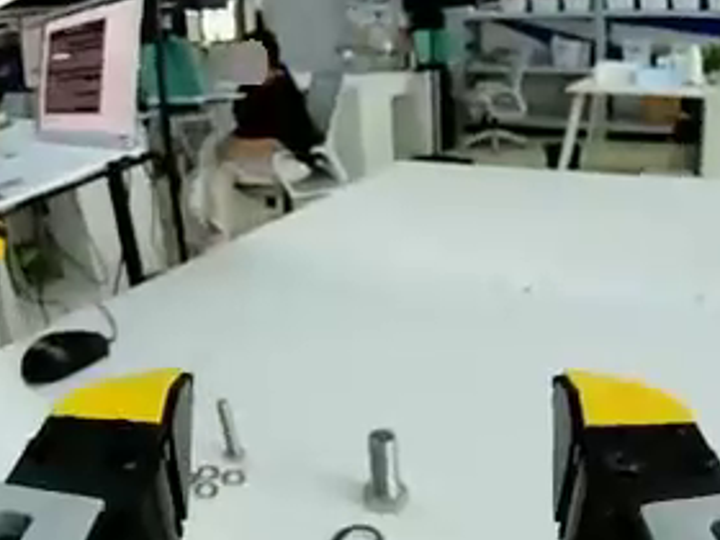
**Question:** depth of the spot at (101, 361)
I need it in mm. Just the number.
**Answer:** 550

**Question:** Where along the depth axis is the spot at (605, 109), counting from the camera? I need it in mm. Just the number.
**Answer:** 4299

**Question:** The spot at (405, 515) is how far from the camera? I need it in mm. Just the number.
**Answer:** 355

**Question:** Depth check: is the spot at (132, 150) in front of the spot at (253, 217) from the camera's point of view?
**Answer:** Yes.

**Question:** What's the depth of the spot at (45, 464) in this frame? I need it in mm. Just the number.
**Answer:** 73

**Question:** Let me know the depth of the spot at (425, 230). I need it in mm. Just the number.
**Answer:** 876

